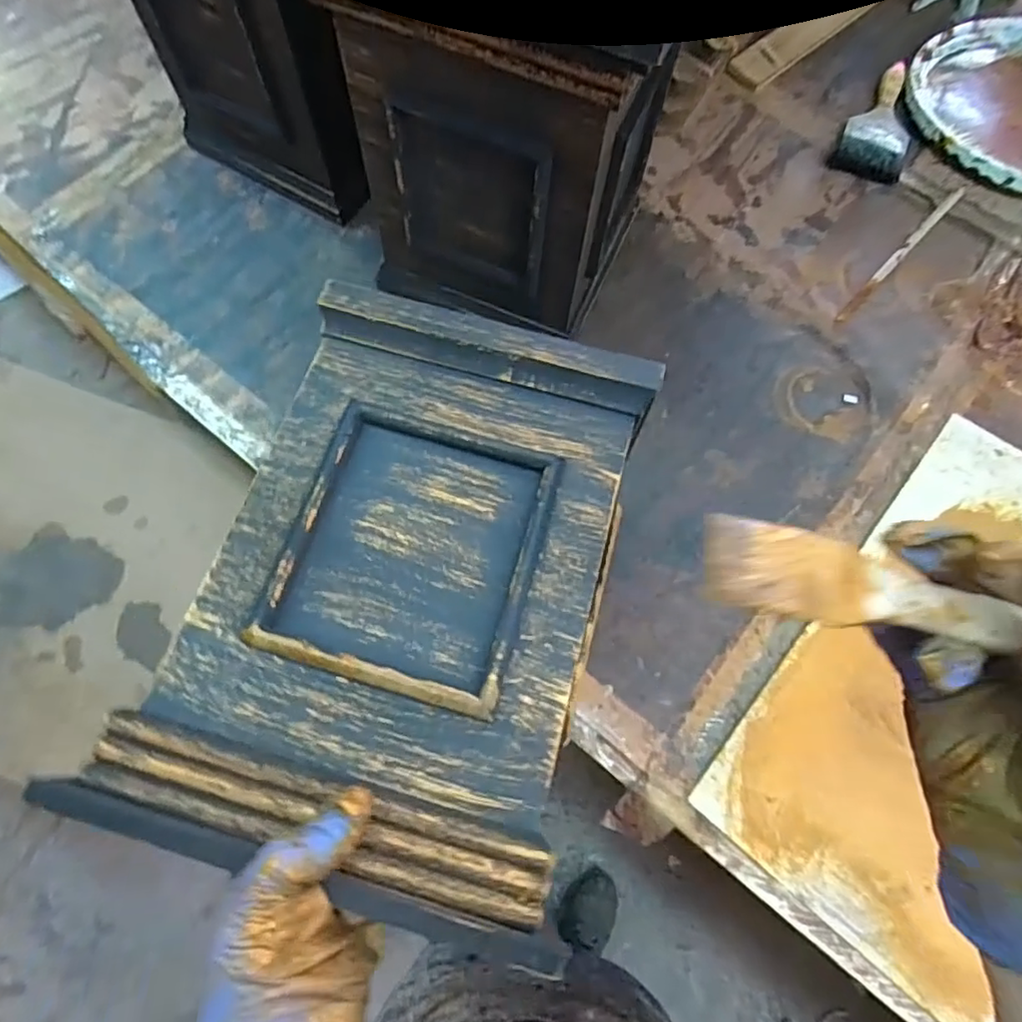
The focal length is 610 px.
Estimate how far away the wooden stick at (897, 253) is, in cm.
64.4
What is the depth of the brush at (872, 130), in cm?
70.2
